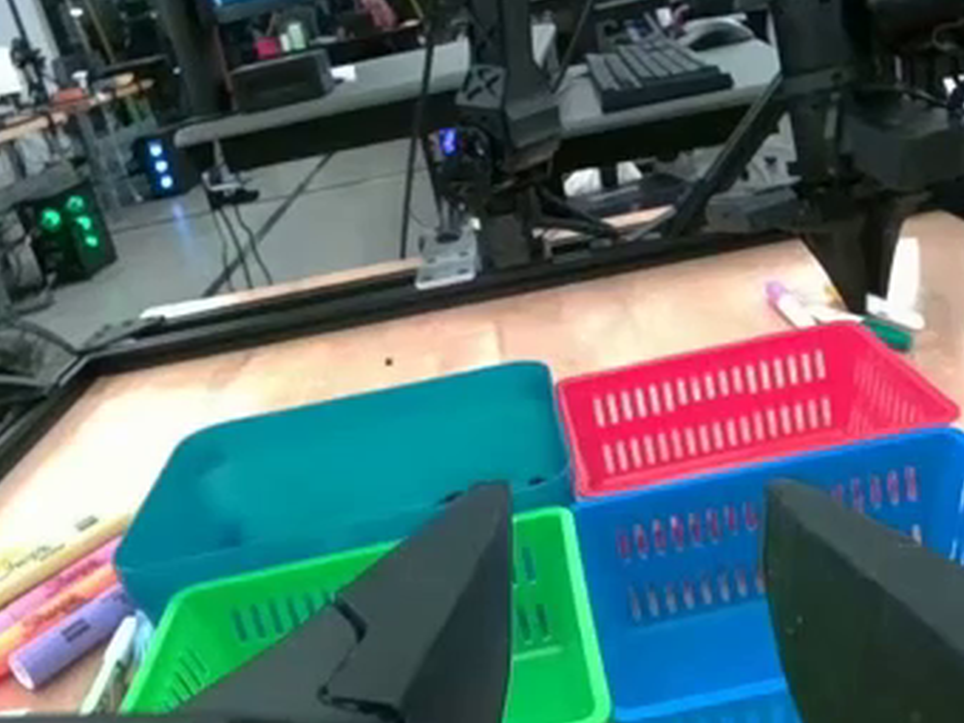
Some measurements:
What distance lies between the yellow marker @ x=60, y=551 and the tips of the gripper (cm)? Use a full sentence.
Answer:
The gap between the jaw tips and the yellow marker @ x=60, y=551 is about 44.5 cm.
How far left or right of the fingertips is the teal bin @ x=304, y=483 (cm)? Use a full sentence.
Answer:
The off-center distance of the teal bin from the gripper centerline is 13.2 cm left.
Distance from the jaw tips to the teal bin along the approach axis (cm)? Use a full sentence.
Answer:
The approach-axis offset between the TCP and the teal bin is 31.6 cm.
